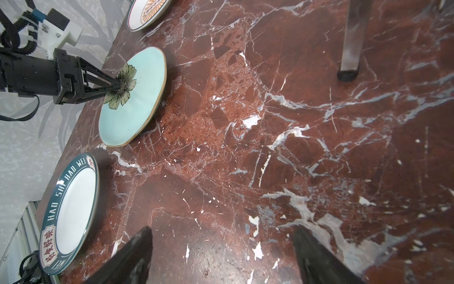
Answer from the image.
quick check: the pale green plate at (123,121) left or right of the tool tip -> left
Does the TCP fall short of the pale green plate after 20 centimeters along its heading? Write 1 for yes and 0 for no. -> 1
